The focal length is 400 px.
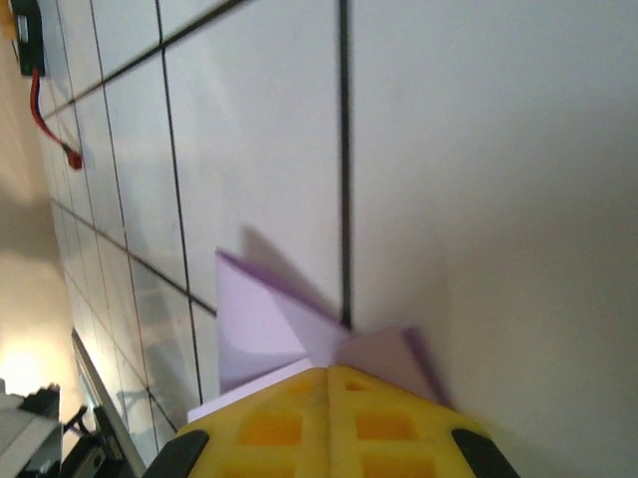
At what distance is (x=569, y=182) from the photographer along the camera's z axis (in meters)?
0.051

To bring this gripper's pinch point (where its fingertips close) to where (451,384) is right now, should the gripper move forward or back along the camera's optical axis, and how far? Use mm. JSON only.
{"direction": "back", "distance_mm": 21}

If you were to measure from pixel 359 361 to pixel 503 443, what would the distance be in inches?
1.25

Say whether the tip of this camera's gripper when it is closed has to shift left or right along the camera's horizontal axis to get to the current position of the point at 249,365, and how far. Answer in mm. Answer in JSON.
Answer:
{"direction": "left", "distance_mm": 23}

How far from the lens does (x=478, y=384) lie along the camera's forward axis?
67 millimetres

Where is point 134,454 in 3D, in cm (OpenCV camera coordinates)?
(-17.0, 19.4, 35.8)

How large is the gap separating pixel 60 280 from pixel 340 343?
0.688m

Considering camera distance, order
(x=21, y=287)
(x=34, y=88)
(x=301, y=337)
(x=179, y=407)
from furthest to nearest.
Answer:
(x=21, y=287)
(x=34, y=88)
(x=179, y=407)
(x=301, y=337)

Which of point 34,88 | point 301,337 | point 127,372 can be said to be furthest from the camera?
point 34,88

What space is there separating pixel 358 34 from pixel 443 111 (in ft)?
0.081

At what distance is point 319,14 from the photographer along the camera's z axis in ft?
0.267

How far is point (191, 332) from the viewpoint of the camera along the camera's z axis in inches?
7.04

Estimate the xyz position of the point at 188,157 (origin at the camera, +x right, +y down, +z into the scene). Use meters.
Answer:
(-0.049, -0.032, 0.147)

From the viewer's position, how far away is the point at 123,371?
0.340m

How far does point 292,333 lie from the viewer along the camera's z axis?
103mm

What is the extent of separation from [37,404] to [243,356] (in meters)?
0.102

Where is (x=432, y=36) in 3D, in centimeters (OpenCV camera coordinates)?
(1.8, -3.3, 6.3)

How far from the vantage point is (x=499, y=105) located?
5.7 centimetres

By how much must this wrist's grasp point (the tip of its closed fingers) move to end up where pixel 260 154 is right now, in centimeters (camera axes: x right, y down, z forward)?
(-1.8, -5.9, 1.5)

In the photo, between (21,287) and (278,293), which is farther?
(21,287)

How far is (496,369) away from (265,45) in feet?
0.291

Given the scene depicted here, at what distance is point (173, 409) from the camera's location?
0.746 ft

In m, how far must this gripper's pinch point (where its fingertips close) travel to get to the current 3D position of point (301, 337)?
0.014

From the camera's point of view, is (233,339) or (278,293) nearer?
(278,293)

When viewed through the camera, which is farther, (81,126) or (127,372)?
(127,372)

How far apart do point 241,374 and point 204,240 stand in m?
0.052

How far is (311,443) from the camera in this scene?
0.197 ft
